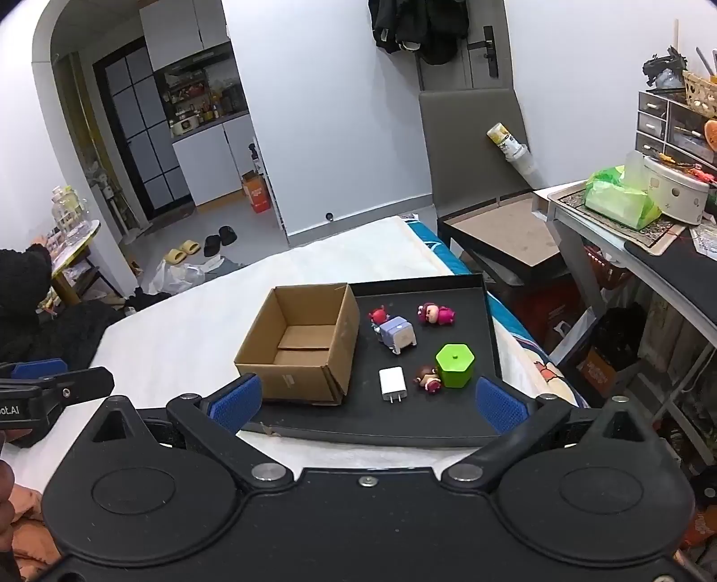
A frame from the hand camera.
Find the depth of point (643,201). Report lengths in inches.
12.1 inches
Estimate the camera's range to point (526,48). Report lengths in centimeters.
74.6 centimeters
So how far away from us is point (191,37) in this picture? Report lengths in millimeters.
1799 millimeters
